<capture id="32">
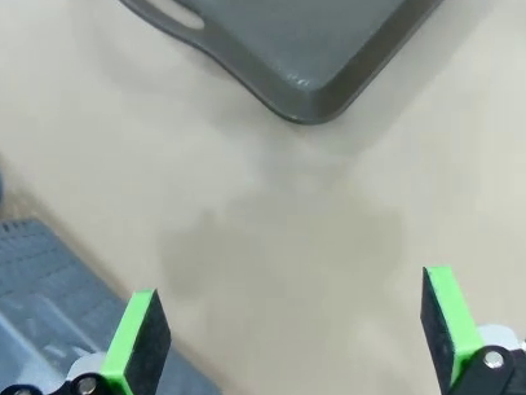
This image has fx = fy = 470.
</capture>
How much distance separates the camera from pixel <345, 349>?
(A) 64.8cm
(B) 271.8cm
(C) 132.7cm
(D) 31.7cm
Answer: D
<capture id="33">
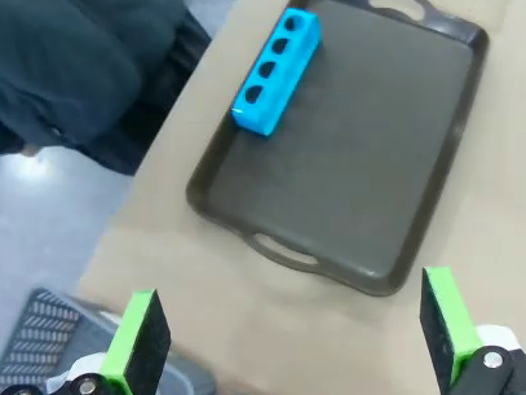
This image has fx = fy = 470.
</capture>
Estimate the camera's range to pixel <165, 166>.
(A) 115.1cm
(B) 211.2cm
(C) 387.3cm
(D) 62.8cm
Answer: D
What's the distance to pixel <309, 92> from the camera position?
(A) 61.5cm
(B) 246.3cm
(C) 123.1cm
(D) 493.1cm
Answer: A
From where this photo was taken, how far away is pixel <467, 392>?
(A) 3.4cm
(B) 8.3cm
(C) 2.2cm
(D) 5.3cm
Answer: B
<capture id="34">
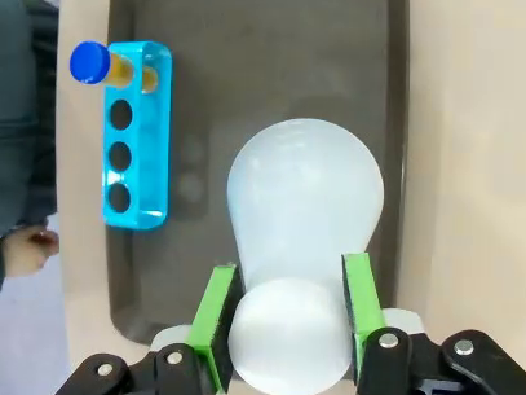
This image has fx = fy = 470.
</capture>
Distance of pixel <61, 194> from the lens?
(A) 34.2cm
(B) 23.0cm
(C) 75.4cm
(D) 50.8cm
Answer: D
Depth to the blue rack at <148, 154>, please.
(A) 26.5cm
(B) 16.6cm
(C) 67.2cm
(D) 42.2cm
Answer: D
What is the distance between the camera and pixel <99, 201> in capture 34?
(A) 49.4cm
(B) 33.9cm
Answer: A
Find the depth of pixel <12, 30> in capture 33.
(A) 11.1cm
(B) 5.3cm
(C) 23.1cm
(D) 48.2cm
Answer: D
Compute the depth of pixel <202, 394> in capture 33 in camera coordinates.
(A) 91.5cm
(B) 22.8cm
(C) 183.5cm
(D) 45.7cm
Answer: D
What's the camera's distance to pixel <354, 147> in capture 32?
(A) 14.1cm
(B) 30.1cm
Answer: B
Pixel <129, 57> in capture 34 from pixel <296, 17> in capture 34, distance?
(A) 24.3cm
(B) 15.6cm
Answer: B
